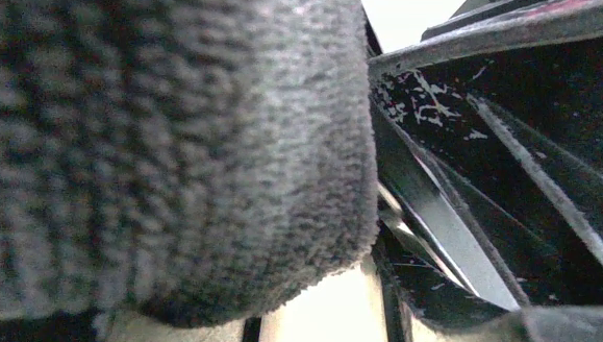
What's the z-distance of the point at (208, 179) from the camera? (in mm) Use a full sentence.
The distance from the camera to the point at (208, 179) is 47 millimeters.
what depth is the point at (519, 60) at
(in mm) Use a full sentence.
Measured from the camera, the point at (519, 60) is 72 millimeters away.
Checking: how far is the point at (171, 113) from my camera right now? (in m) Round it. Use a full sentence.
Seen from the camera, the point at (171, 113) lies at a depth of 0.04 meters.
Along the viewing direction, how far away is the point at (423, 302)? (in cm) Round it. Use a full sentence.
The range from the camera to the point at (423, 302) is 7 centimeters.
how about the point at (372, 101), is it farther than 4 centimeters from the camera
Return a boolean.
true
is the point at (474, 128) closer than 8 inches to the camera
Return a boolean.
true
